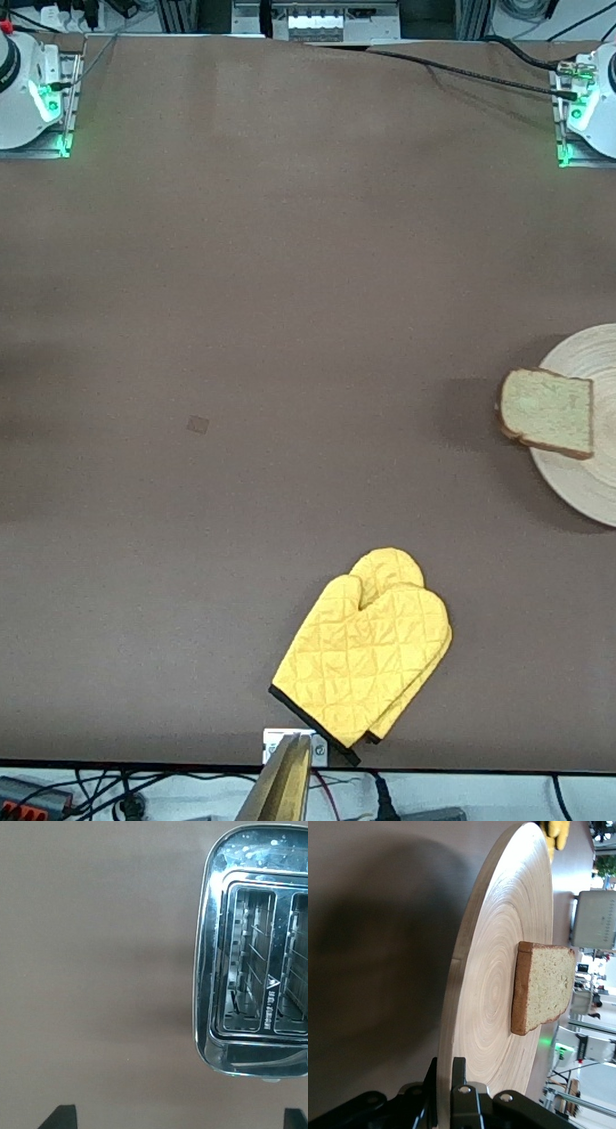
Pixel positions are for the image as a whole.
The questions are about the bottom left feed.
Question: I want to point straight at the toaster located at x=277, y=986. In my camera view, up or down?
Answer: up

Question: how much do we shift the wrist sideways to center the fingers on the toaster located at x=277, y=986
Answer: right by 3.2 in

Question: How much approach distance remains between the fingertips and the toaster located at x=277, y=986?
Answer: about 7.4 in

